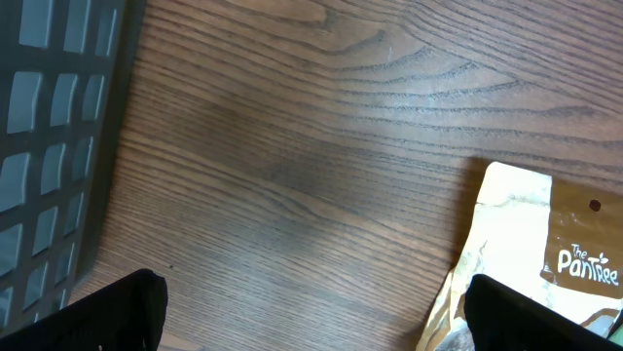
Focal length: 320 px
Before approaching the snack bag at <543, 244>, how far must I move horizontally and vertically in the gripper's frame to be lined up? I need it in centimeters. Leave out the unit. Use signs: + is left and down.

(-15.2, 5.8)

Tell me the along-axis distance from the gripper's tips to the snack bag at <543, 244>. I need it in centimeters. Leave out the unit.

9.4

